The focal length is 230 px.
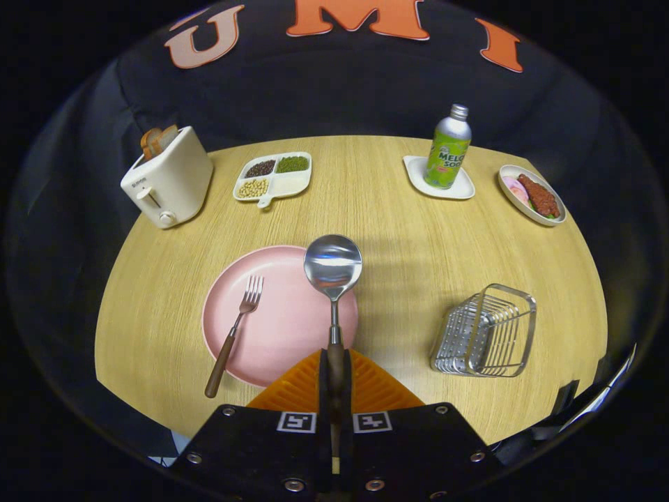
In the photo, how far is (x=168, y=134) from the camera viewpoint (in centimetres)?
30.3

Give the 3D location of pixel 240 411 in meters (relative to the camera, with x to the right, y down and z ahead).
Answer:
(-0.036, 0.068, 0.059)

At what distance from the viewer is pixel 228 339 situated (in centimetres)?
24.0

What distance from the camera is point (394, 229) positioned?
353mm

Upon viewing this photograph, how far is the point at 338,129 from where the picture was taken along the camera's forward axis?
0.594m

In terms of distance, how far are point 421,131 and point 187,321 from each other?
77.0 centimetres

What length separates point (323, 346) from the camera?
0.255 m

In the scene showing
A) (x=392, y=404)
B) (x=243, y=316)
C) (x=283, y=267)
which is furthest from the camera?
(x=283, y=267)

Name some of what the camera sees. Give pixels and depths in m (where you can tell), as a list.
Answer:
- wire cutlery holder (487, 331)
- white toaster (168, 178): 0.301 m
- metal spoon (333, 268): 0.163 m
- soda bottle (447, 148): 0.306 m
- pink plate (285, 328): 0.275 m
- fork (226, 353): 0.226 m

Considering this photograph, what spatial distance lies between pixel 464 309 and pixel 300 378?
0.220 meters

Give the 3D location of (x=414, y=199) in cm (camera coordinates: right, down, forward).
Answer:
(14.4, -10.8, 38.8)

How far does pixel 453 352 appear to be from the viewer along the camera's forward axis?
21.2 centimetres

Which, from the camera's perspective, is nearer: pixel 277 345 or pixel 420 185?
pixel 277 345

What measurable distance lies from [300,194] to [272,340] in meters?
0.300

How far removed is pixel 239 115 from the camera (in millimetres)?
553

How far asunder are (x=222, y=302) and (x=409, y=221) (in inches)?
12.72

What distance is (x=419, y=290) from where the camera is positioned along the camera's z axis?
0.956ft

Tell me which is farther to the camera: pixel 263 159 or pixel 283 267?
pixel 263 159
